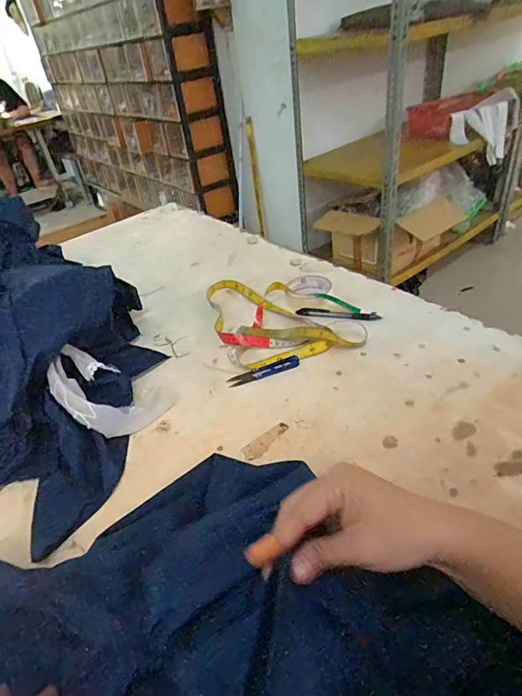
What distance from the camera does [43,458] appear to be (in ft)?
1.75

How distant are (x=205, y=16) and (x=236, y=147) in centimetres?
53.0

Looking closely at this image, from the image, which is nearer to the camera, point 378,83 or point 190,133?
point 378,83

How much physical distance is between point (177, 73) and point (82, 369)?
1.84m

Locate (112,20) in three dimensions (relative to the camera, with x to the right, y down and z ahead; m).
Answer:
(-0.737, -1.622, 2.144)

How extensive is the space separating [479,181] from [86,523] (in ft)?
7.39

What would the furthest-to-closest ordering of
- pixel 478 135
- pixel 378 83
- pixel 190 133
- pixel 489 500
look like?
1. pixel 190 133
2. pixel 478 135
3. pixel 378 83
4. pixel 489 500

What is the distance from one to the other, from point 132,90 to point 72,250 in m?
1.67

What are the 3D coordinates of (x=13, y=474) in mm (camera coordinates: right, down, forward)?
(-299, 153, 522)

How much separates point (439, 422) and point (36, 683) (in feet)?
1.47

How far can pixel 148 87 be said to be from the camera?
84.81 inches

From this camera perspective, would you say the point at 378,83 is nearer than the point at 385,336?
No

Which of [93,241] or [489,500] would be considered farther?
[93,241]

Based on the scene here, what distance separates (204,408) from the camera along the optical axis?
583 millimetres

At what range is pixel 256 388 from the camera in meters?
0.59

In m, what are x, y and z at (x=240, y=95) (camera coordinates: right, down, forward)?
(-0.092, -1.158, 1.987)

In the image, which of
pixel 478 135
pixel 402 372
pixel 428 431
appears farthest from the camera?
pixel 478 135

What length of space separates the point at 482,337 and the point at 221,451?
1.304 ft

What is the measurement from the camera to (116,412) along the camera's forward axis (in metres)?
0.58

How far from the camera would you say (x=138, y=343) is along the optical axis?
723 millimetres

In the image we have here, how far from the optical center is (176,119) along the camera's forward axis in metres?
2.08

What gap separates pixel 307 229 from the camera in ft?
6.58

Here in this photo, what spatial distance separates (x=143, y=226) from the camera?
44.94 inches
